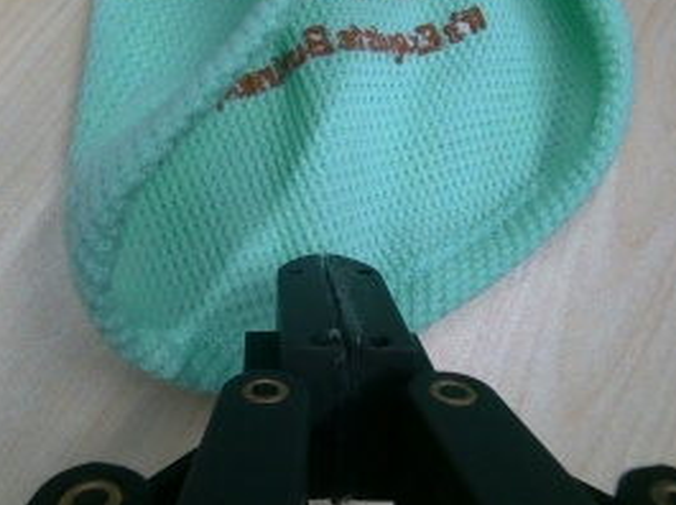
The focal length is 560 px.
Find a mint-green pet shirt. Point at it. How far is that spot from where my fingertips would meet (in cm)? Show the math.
Where the fingertips would meet: at (323, 304), depth ≈ 11.4 cm
Mint-green pet shirt: at (363, 110), depth ≈ 12.4 cm
Ahead = object depth − fingertip depth = 12.4 − 11.4 = 1.0 cm
Right of the fingertips ≈ 1.0 cm
Down from the fingertips ≈ -4.3 cm
Straight-line distance = √(ahead² + right² + down²) = √(1.0² + 1.0² + (-4.3)²) = 4.5 cm
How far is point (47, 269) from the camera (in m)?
0.111
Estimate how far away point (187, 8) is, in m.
0.128
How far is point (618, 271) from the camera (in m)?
0.129
